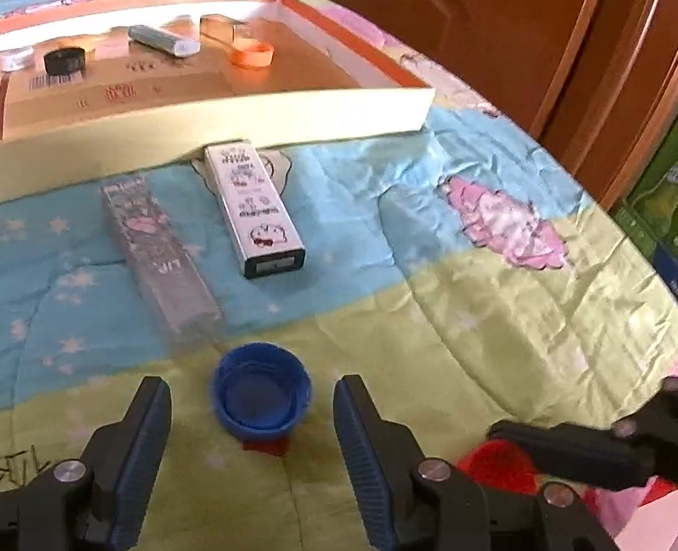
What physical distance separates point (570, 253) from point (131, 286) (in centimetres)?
24.1

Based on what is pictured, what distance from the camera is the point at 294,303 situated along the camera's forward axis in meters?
0.164

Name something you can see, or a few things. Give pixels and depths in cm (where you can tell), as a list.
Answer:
- tray [175, 134]: 18.8 cm
- blue cap [261, 397]: 13.2 cm
- white printed box [254, 210]: 17.7 cm
- clear box [161, 262]

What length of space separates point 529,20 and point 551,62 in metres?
0.072

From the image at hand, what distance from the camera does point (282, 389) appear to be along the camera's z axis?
136 mm

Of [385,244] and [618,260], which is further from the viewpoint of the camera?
[618,260]

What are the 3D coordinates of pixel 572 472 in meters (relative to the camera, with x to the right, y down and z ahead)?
(0.079, 0.062, 0.117)

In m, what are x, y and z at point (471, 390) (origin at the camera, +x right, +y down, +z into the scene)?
(0.053, 0.044, 0.160)

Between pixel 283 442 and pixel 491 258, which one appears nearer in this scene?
pixel 283 442

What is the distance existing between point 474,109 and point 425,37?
45.5cm

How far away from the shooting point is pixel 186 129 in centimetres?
18.9

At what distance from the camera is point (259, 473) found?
120 millimetres

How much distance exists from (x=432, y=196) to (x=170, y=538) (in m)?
0.204

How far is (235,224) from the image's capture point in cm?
17.0

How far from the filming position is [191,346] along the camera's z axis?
14.0cm

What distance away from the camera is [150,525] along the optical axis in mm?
100

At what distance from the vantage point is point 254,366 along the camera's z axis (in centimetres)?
13.5

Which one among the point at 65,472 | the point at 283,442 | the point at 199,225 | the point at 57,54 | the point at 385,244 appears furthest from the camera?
the point at 57,54
